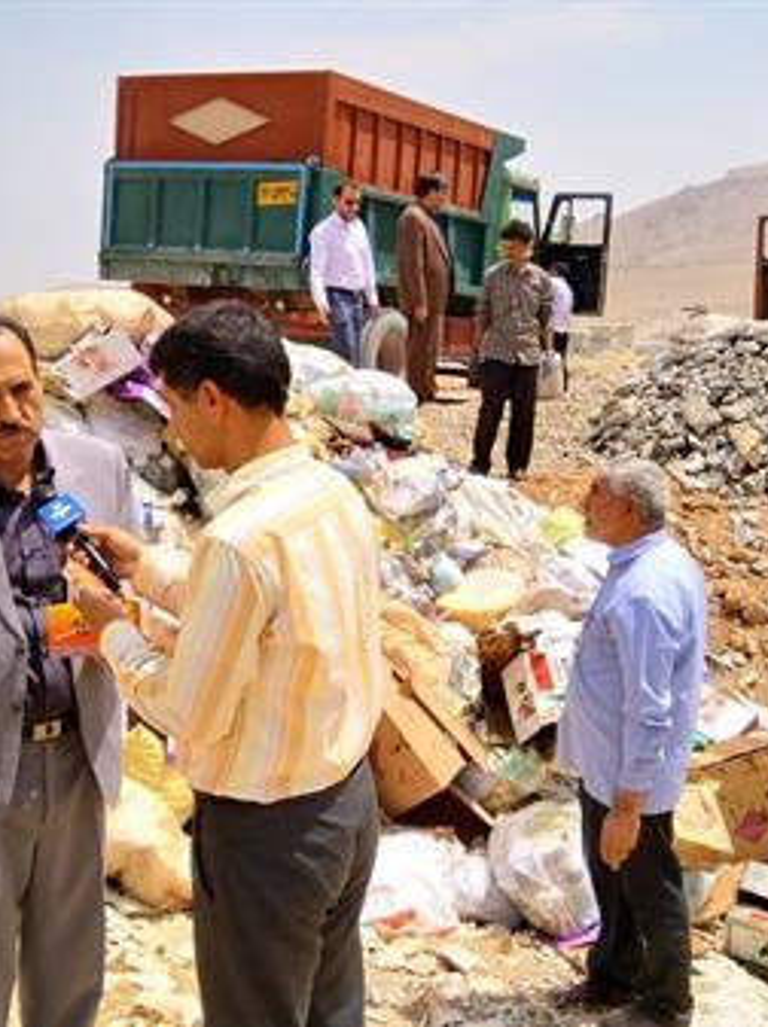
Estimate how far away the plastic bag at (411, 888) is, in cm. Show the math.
Endpoints: (412, 830), (413, 931)
True span ≈ 31.7 cm
Apparent span = sqrt((413 - 412)^2 + (931 - 830)^2) = 101 px
Focal length ≈ 1390 px
Depth = focal length * true span / apparent span = 1390 * 31.7 / 101 = 436.3 cm
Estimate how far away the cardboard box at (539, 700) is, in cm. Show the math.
Endpoints: (527, 648), (527, 742)
True span ≈ 34.1 cm
Apparent span = 742 - 648 = 94 px
Depth = focal length * true span / apparent span = 1390 * 34.1 / 94 = 504.2 cm
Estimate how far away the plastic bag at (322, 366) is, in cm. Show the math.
Endpoints: (289, 366), (352, 366)
True span ≈ 33.0 cm
Apparent span = 352 - 289 = 63 px
Depth = focal length * true span / apparent span = 1390 * 33.0 / 63 = 728.1 cm
